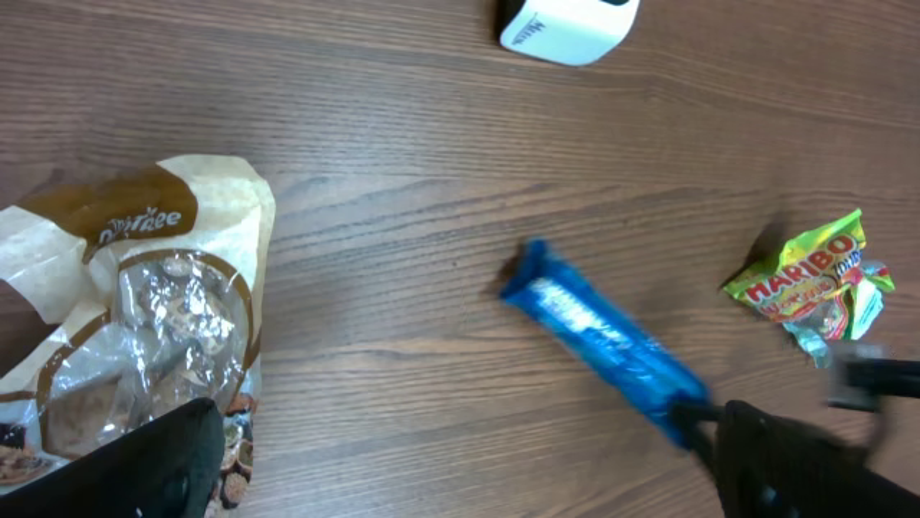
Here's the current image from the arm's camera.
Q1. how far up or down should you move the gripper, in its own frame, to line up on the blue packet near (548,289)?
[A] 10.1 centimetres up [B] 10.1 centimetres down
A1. [B] 10.1 centimetres down

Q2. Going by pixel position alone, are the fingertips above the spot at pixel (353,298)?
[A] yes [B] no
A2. [B] no

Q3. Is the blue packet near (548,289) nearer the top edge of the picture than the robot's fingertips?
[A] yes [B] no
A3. [A] yes

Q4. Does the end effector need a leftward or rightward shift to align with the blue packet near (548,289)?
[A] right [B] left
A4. [A] right

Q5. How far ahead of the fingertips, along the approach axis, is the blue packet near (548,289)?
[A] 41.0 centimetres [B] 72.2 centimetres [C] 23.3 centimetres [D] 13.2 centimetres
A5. [C] 23.3 centimetres

